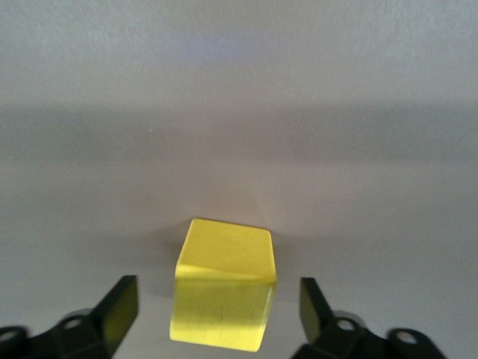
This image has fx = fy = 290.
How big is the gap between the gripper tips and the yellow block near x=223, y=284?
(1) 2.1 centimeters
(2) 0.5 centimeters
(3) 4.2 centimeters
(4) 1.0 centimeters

1

